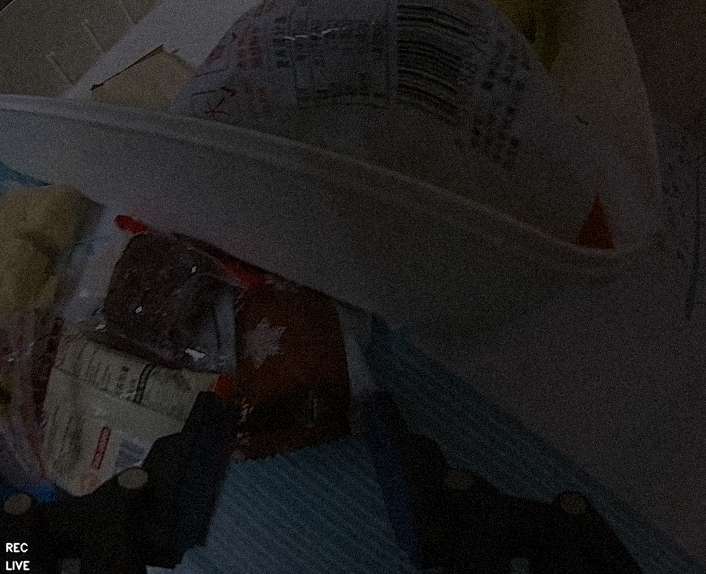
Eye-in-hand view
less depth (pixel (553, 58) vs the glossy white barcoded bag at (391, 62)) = the glossy white barcoded bag at (391, 62)
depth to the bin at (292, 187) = 3 inches
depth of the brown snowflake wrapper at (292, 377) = 5 inches
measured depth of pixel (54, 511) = 2 inches
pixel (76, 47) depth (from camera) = 8 inches
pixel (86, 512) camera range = 2 inches
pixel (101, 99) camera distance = 7 inches
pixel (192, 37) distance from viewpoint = 9 inches
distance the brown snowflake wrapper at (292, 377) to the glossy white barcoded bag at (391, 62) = 4 inches
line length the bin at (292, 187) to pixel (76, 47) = 11 inches
